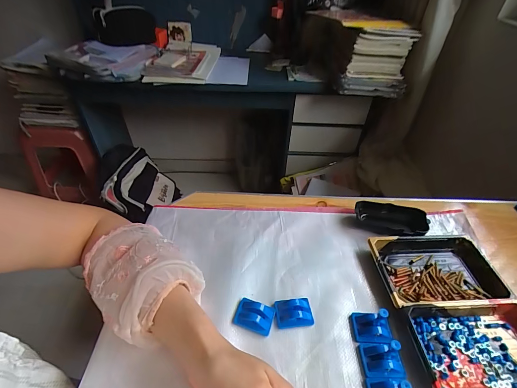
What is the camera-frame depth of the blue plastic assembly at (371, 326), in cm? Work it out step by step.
Edge pixels: (350, 326), (389, 326)
Actual size across the view ≈ 4.6 cm
Apparent size = 389 − 350 = 39 px
Focal length ≈ 280 px
Distance = focal length × actual size ÷ apparent size = 280 × 4.6 ÷ 39 = 33.0 cm
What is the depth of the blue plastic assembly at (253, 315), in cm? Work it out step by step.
Edge pixels: (236, 309), (272, 323)
Actual size across the view ≈ 4.7 cm
Apparent size = √((272 − 236)² + (323 − 309)²) = 39 px
Distance = focal length × actual size ÷ apparent size = 280 × 4.7 ÷ 39 = 33.7 cm
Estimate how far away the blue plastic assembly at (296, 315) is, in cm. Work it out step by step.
Edge pixels: (275, 316), (311, 311)
Actual size across the view ≈ 4.6 cm
Apparent size = √((311 − 275)² + (316 − 311)²) = 36 px
Distance = focal length × actual size ÷ apparent size = 280 × 4.6 ÷ 36 = 35.8 cm
